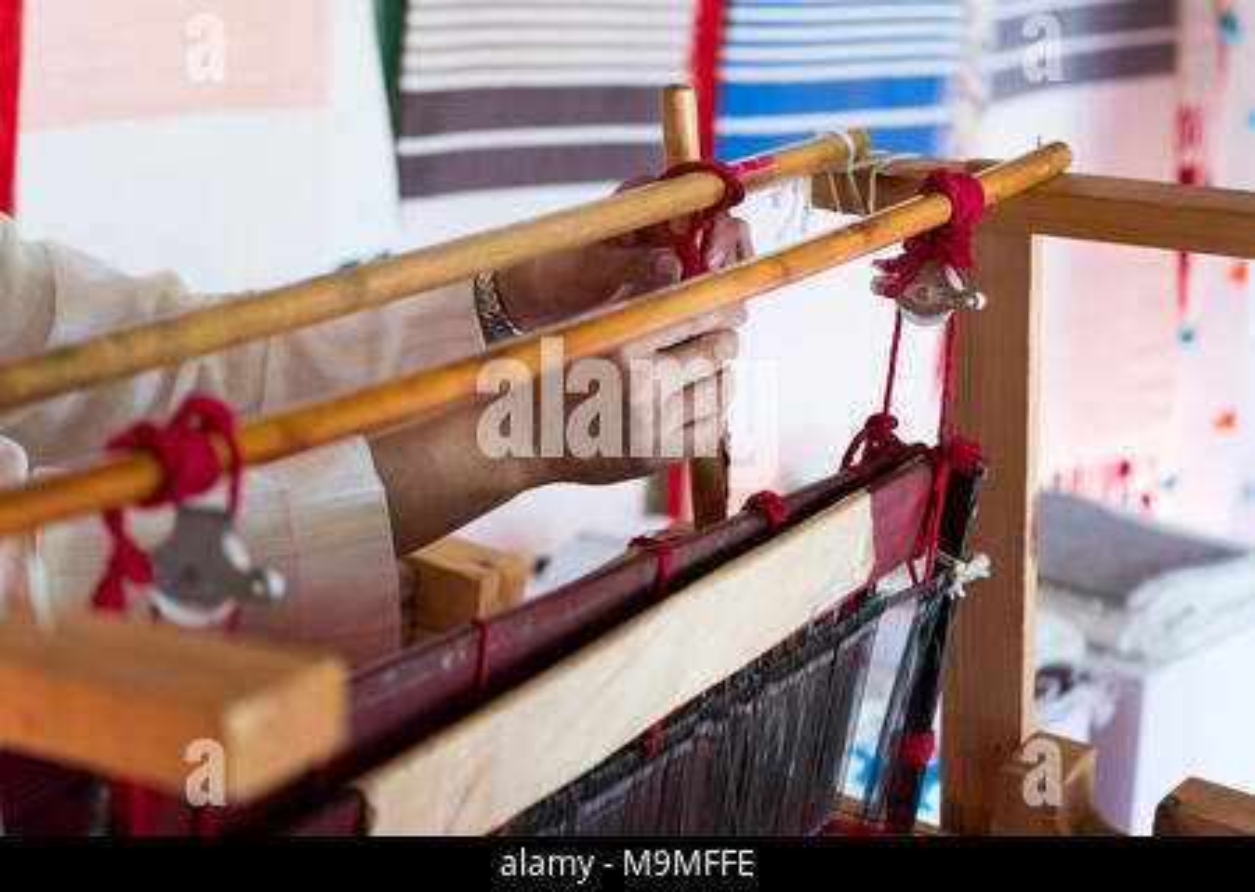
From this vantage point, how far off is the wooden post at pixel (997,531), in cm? 164.7 cm
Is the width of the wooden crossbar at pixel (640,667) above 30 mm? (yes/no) yes
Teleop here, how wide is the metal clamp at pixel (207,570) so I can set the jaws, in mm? 49 mm
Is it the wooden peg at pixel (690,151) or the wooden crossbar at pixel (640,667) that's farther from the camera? the wooden peg
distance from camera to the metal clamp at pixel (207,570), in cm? 103.2 cm
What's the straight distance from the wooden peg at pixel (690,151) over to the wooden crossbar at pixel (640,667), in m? 0.414 m
